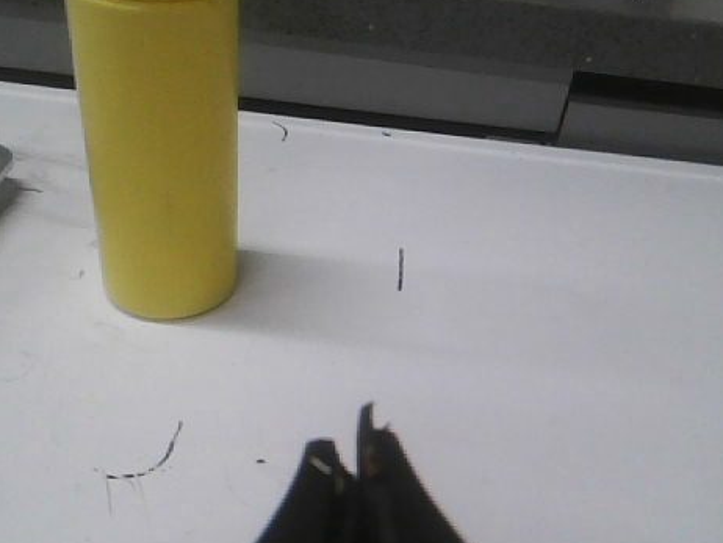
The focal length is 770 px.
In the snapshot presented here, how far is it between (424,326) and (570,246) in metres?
0.118

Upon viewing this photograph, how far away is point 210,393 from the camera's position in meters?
0.313

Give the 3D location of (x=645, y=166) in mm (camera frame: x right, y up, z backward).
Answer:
(188, 69, -522)

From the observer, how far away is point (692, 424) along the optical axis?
32.9cm

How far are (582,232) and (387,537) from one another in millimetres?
389

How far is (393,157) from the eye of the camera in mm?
499

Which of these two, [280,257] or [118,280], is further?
[280,257]

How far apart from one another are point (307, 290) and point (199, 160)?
99 millimetres

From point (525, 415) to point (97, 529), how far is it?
0.566ft

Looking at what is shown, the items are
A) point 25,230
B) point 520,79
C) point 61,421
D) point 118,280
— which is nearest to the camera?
point 61,421

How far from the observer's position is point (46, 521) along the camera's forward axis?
25.7 centimetres

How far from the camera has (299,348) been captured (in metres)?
0.341

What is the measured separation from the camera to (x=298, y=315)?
36.0 centimetres

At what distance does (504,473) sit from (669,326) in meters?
0.139

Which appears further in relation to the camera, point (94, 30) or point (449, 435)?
point (449, 435)

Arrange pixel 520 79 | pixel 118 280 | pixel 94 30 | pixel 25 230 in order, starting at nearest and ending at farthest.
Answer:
pixel 94 30
pixel 118 280
pixel 25 230
pixel 520 79

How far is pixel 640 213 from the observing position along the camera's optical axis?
0.473 meters

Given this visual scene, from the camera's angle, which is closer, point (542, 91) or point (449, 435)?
point (449, 435)

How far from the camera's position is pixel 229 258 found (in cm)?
35.2

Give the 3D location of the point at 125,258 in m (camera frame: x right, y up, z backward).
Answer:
(-0.100, 0.005, -0.326)

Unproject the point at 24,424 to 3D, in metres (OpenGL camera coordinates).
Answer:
(-0.128, -0.058, -0.289)

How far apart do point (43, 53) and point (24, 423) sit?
1.047ft

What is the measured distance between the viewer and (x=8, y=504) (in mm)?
261
